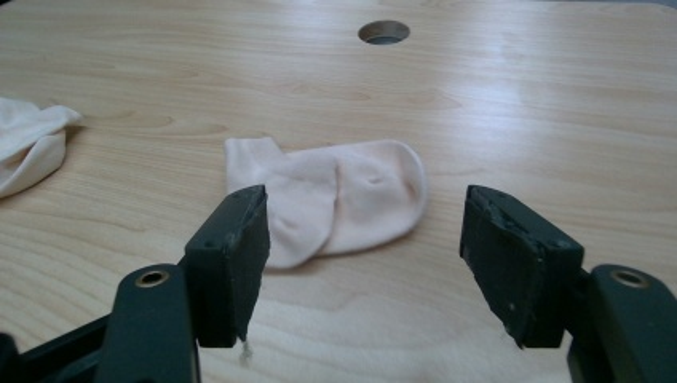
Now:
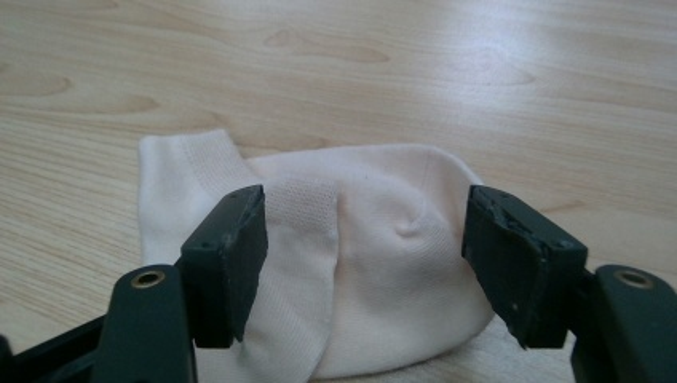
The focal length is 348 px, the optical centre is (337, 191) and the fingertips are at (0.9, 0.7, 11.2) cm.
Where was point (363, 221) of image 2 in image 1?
[350, 175]
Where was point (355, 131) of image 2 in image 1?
[349, 138]
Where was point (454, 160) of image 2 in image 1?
[405, 147]
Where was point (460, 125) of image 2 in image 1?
[413, 132]
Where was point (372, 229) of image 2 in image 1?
[355, 179]
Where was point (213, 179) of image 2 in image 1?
[265, 161]
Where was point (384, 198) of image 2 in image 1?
[362, 165]
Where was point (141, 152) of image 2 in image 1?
[226, 146]
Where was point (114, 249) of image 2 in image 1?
[206, 203]
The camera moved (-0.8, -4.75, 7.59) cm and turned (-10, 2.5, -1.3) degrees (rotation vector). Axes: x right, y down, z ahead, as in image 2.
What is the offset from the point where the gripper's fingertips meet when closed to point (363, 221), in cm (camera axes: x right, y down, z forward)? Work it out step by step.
Match in image 1: (350, 175)
Lens distortion: small
Corrected for the turn = (350, 175) rotated by (10, -2.5, 1.3) degrees = (336, 113)
Shift in y = 113 - 221 = -108 px
Pixels from centre = 113 - 191 = -78 px
Depth = (focal length * move down - pixels from centre * move ahead) / shift = (348 * (-4.75) - (-78) * 7.59) / (-108) = (-1653 - (-592.02)) / (-108) = -1060.98 / (-108) = 9.8 cm
Right of the camera = (x - centre x) * depth / focal length = (363 - 337) * 9.8 / 348 = 0.7 cm
Down from the camera = (y - centre y) * depth / focal length = (221 - 191) * 9.8 / 348 = 0.8 cm
Offset = (right, down, depth) - fingertips = (0.7, 0.8, 9.8) - (0.9, 0.7, 11.2) = (-0.2, 0.1, -1.4) cm
Would closing now pinch that exact spot? yes
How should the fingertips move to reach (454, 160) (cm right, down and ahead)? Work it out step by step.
Match in image 1: (405, 147)
Lens distortion: small
Corrected for the turn = (405, 147) rotated by (10, -2.5, 1.3) degrees = (393, 85)
Shift in y = 85 - 160 = -75 px
Pixels from centre = 85 - 191 = -106 px
Depth = (focal length * move down - pixels from centre * move ahead) / shift = (348 * (-4.75) - (-106) * 7.59) / (-75) = (-1653 - (-804.54)) / (-75) = -848.46 / (-75) = 11.3 cm
Right of the camera = (x - centre x) * depth / focal length = (454 - 337) * 11.3 / 348 = 3.8 cm
Down from the camera = (y - centre y) * depth / focal length = (160 - 191) * 11.3 / 348 = -1.0 cm
Offset = (right, down, depth) - fingertips = (3.8, -1.0, 11.3) - (0.9, 0.7, 11.2) = (2.9, -1.7, 0.1) cm
Would closing now pinch that exact spot? maybe
